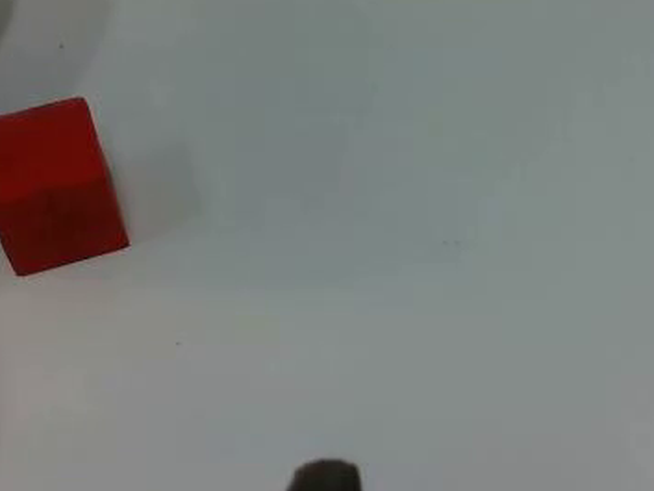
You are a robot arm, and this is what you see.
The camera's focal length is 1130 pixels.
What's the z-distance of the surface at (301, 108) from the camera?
Approximately 552mm

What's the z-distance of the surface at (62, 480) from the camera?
Approximately 434mm

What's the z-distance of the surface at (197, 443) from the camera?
Approximately 439mm

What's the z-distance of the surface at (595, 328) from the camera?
Approximately 459mm

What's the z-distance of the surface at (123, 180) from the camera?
Approximately 530mm

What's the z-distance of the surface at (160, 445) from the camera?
Approximately 440mm

